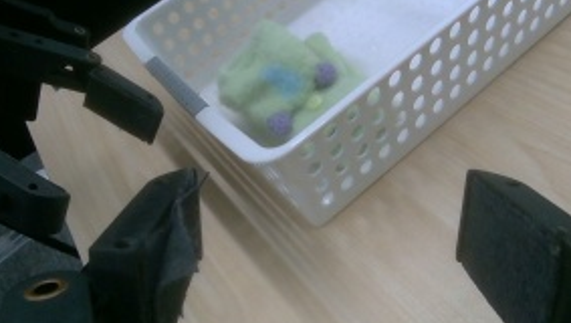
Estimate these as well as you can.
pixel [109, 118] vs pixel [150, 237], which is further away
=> Pixel [109, 118] is farther.
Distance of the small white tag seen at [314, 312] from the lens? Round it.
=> I can't answer that: there isn't a small white tag in the photo.
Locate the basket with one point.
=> [346, 142]
